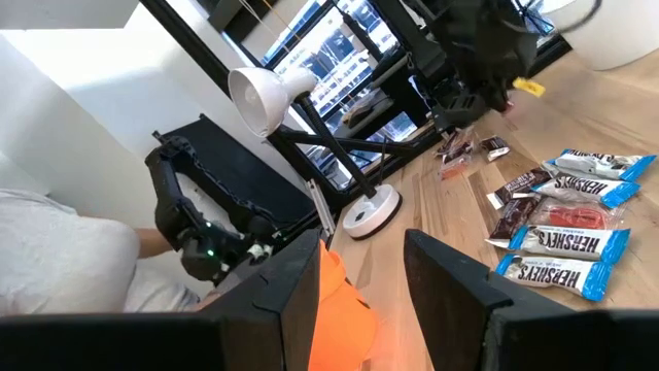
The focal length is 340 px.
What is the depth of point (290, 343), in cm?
6.6
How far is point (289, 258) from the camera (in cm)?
8.4
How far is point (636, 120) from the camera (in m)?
0.356
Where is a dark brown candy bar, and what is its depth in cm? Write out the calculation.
Location: (536, 176)
Opposite edges: (491, 203), (546, 172)
Span in pixels = √((546 - 491)² + (203 - 172)²) = 63 px
Physical span ≈ 7.1 cm
Depth = focal length · physical span / span in pixels = 340 · 7.1 / 63 = 38.3 cm
